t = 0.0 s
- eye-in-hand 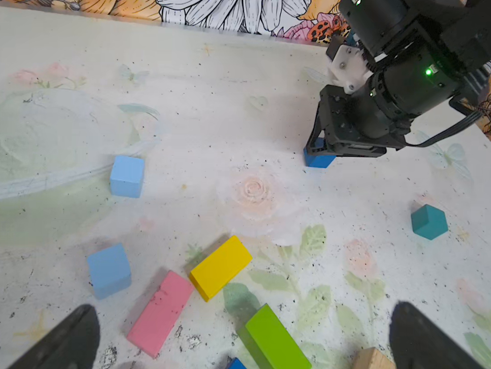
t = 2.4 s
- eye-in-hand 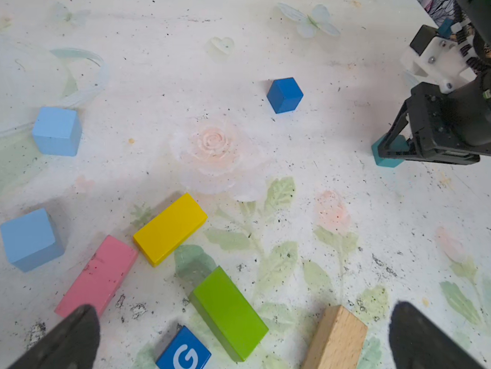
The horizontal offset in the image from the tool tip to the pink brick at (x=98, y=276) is 11.3 cm left.
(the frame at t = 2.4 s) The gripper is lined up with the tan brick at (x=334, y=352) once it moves 7.2 cm right and 15.5 cm down.
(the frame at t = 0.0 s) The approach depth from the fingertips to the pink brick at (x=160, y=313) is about 11.5 cm.
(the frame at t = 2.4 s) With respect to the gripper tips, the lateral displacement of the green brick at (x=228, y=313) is 1.2 cm left.
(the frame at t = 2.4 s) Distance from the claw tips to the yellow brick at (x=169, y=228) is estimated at 18.6 cm.
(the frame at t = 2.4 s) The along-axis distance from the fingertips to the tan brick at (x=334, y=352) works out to 8.6 cm.
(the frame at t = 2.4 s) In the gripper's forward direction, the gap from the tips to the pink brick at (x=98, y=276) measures 10.8 cm.
